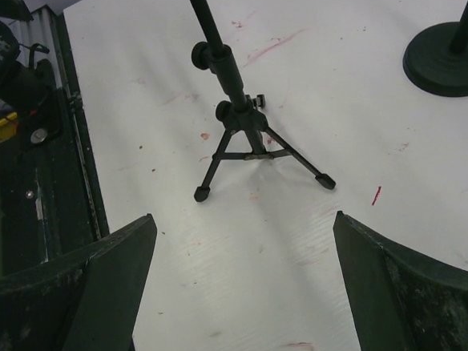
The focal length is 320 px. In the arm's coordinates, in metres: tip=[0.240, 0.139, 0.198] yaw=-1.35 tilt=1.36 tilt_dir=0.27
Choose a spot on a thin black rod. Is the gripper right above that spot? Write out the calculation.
Thin black rod: pixel (461, 36)
Spot straight below the gripper: (291, 287)
Error right in the picture: about 0.213 m
Error up in the picture: about 0.256 m
Picture right, in the arm's axes = (cos(yaw), sin(yaw)) = (cos(-1.35), sin(-1.35)) = (0.219, -0.976)
Picture up, in the arm's axes = (-sin(yaw), cos(yaw)) = (0.976, 0.219)
Move = error right * picture right + error up * picture up = 0.213 * (0.219, -0.976) + 0.256 * (0.976, 0.219) = (0.297, -0.152) m
Goal = tip + move = (0.240, 0.139) + (0.297, -0.152) = (0.537, -0.013) m
Length of the move = sqrt(0.297^2 + (-0.152)^2) = 0.334 m
Lined up (within 0.02 m)? 0.334 >= 0.02, so no
